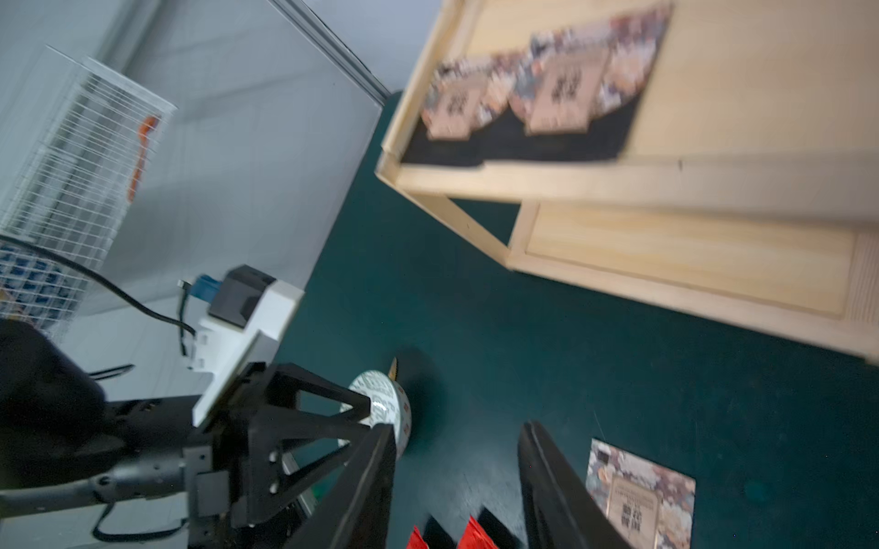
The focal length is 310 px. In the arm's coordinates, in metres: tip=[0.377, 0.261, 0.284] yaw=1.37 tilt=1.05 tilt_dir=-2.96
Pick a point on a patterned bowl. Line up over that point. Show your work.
Patterned bowl: pixel (395, 412)
Going straight down, the gripper lands at: (602, 441)
Offset right in the image ≈ -0.210 m
Offset up in the image ≈ 0.026 m
Image right, in the arm's axes = (cos(yaw), sin(yaw)) = (cos(1.37), sin(1.37)) = (0.199, 0.980)
Image up, in the arm's axes = (-sin(yaw), cos(yaw)) = (-0.980, 0.199)
Move = offset right * image right + offset up * image up = -0.210 * (0.199, 0.980) + 0.026 * (-0.980, 0.199) = (-0.067, -0.201) m
Goal = tip + move = (0.377, 0.261) + (-0.067, -0.201) = (0.310, 0.060) m
Length of the move = sqrt((-0.067)^2 + (-0.201)^2) = 0.212 m
Already lined up (within 0.02 m)? 0.212 >= 0.02, so no
